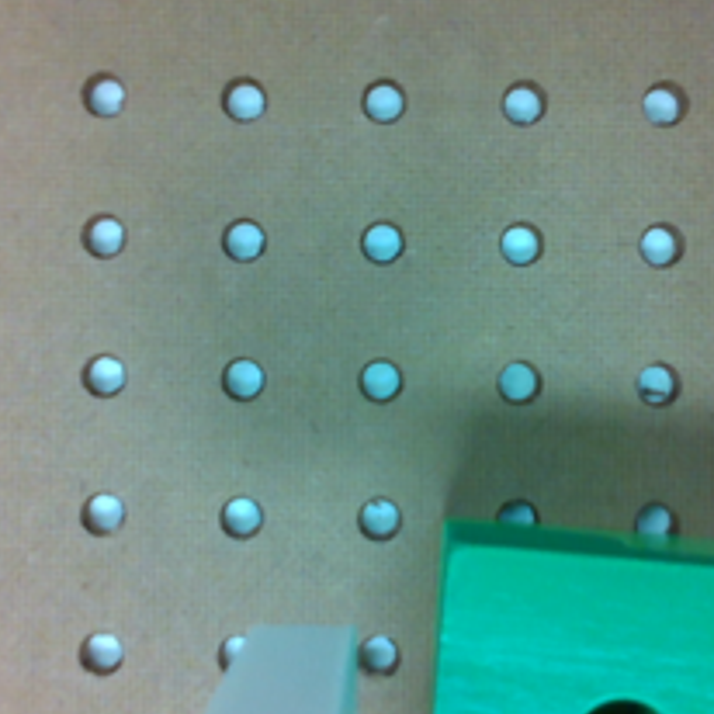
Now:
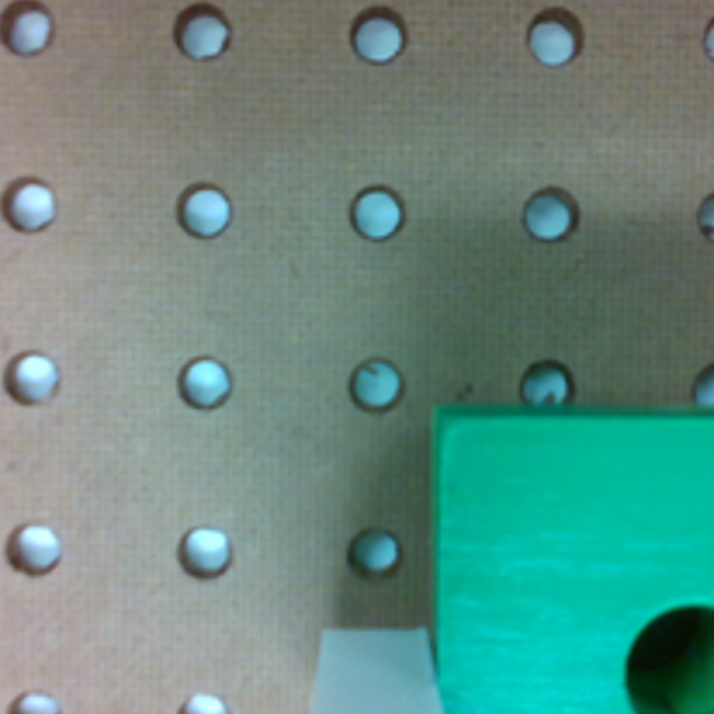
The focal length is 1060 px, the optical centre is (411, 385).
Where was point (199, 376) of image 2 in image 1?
[236, 510]
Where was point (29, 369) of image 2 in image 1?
[101, 505]
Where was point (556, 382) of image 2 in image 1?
[525, 515]
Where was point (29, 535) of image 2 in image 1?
[97, 641]
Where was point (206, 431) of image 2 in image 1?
[242, 556]
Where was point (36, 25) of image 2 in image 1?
[111, 234]
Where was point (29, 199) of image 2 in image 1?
[104, 368]
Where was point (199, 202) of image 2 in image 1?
[238, 370]
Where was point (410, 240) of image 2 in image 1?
[407, 403]
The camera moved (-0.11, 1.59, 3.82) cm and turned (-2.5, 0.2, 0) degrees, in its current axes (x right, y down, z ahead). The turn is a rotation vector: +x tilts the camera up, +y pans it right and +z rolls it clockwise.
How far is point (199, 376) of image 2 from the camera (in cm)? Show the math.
In image 1: (236, 510)
Lens distortion: small
With the camera's turn undone = (236, 510) rotated by (2.5, -0.2, 0) degrees = (233, 463)
Shift in y = 463 - 376 = 87 px
Pixels from centre = 463 - 385 = 78 px
Depth = (focal length · move down - pixels from centre · move ahead) / shift = (1060 · 1.59 - 78 · 3.82) / 87 = (1685.4 - 297.96) / 87 = 1387.44 / 87 = 15.9 cm
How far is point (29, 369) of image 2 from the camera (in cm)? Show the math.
In image 1: (101, 505)
Lens distortion: small
With the camera's turn undone = (101, 505) rotated by (2.5, -0.2, 0) degrees = (98, 458)
Shift in y = 458 - 369 = 89 px
Pixels from centre = 458 - 385 = 73 px
Depth = (focal length · move down - pixels from centre · move ahead) / shift = (1060 · 1.59 - 73 · 3.82) / 89 = (1685.4 - 278.86) / 89 = 1406.54 / 89 = 15.8 cm
